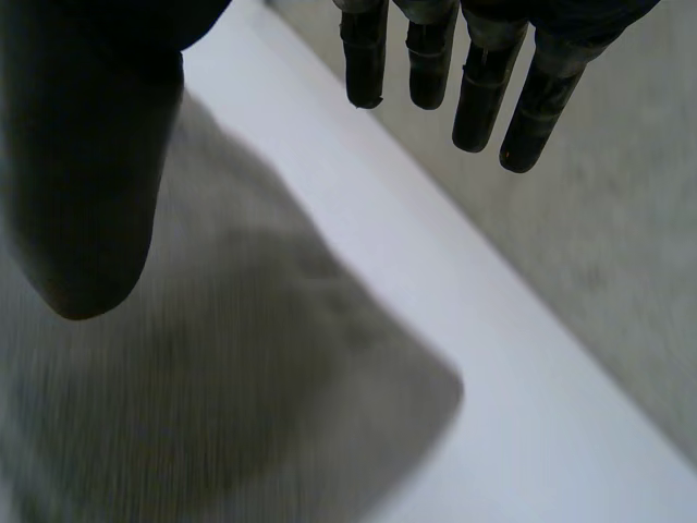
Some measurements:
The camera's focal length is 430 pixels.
Looking through the camera, the point at (569, 206) is about 0.576 meters away.
In the real scene, the point at (645, 469) and the point at (561, 198) are separated by 0.330 meters, point to point.
The straight-line distance between the point at (569, 206) and the point at (592, 135) is 0.094 meters.
From the viewpoint of this photo, the point at (652, 24) is 0.503 meters away.
